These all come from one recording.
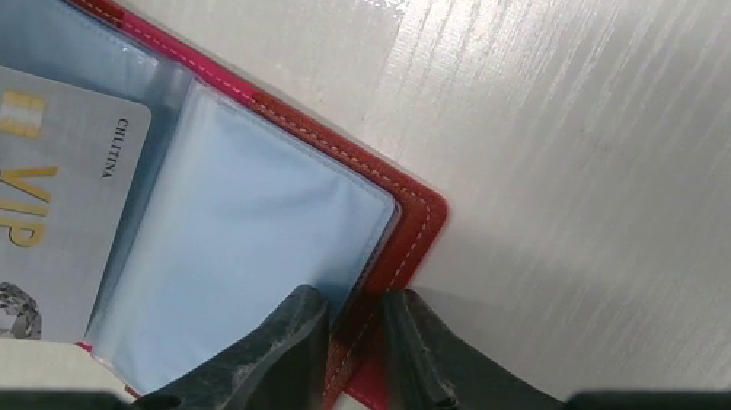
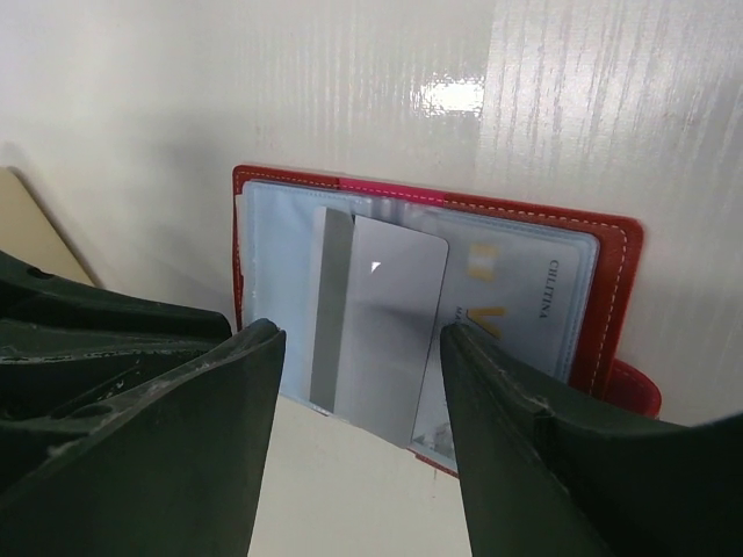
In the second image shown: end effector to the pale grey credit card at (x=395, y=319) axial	0.013 m.
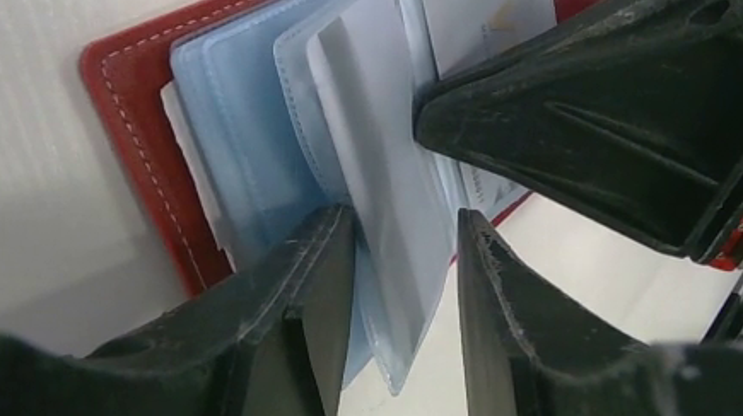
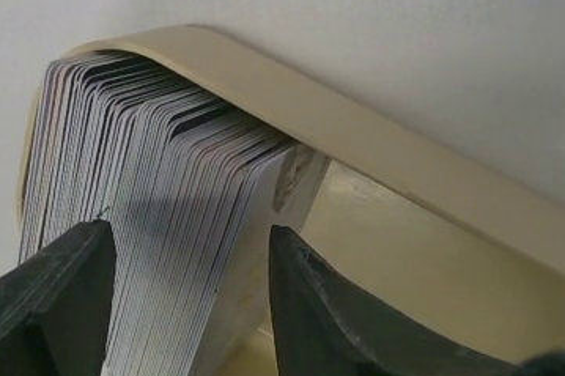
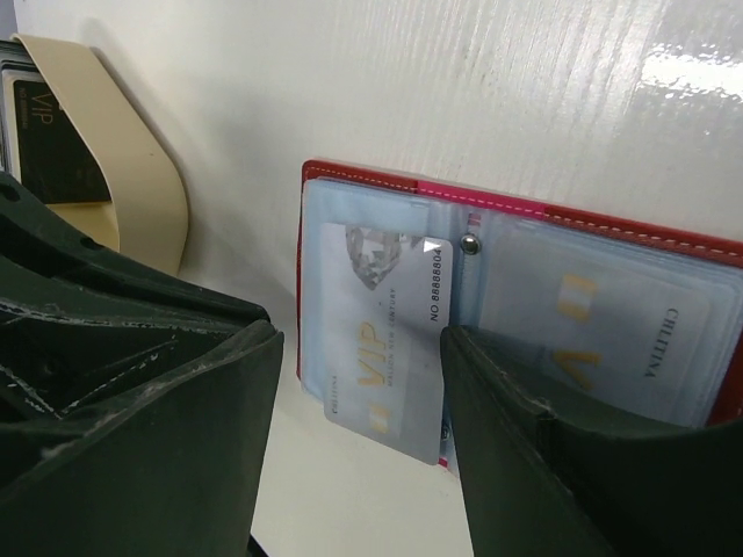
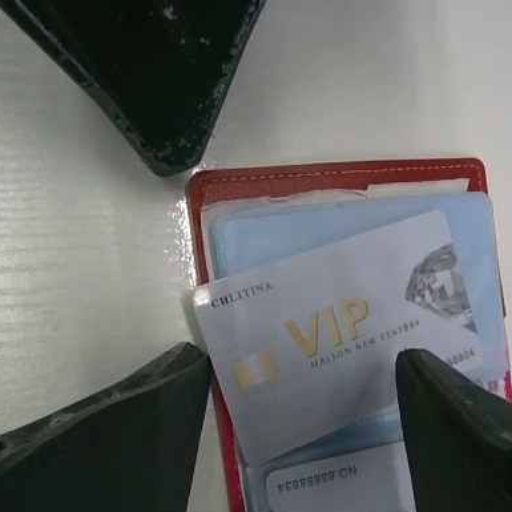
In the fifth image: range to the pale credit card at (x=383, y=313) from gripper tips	0.016 m.
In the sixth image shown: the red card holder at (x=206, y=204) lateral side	Left.
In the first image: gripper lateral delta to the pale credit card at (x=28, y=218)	Left 0.088 m.
